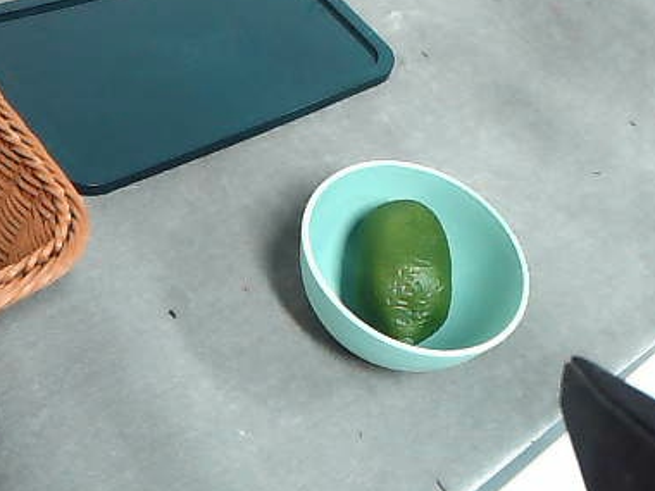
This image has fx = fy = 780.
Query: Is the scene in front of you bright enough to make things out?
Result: Yes, the scene is well lit and things are easy to make out.
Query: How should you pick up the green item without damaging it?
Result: Grip it gently around its sides
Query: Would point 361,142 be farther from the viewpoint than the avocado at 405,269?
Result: Yes.
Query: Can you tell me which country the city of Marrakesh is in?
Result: Marrakesh is in Morocco.
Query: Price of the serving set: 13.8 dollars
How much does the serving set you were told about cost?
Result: The serving set costs 13.8 dollars.
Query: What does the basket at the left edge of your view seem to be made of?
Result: Woven wicker or a similar material
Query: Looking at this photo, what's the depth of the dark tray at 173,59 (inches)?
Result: Approx. 19.9in.
